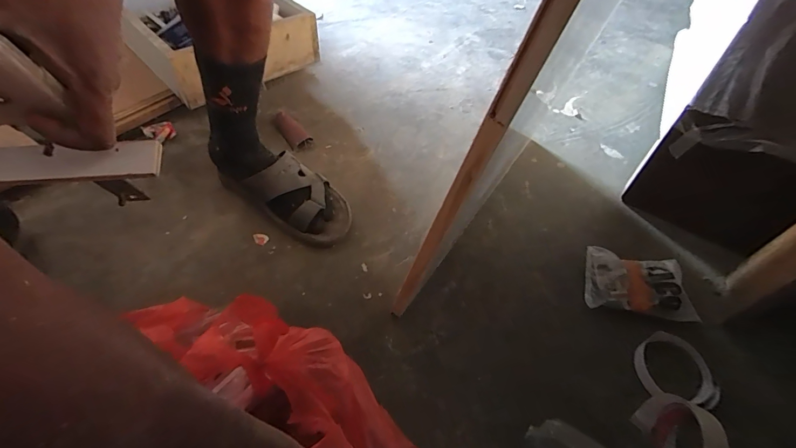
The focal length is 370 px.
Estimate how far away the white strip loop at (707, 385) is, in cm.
51.4
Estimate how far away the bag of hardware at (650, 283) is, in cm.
58.5
